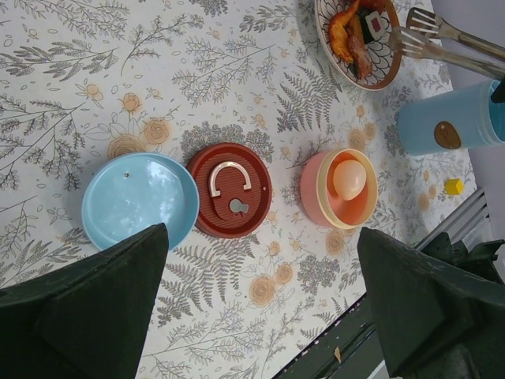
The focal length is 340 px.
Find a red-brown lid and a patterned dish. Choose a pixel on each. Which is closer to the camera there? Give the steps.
Red-brown lid: at (225, 161), depth: about 40.4 cm
Patterned dish: at (385, 58), depth: about 59.0 cm
Comparison: 40.4 < 59.0
Closer: red-brown lid
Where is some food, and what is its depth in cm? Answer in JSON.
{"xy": [338, 39], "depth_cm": 51.5}
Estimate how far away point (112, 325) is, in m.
0.10
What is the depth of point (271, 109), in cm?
46.8
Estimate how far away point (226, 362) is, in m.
0.41
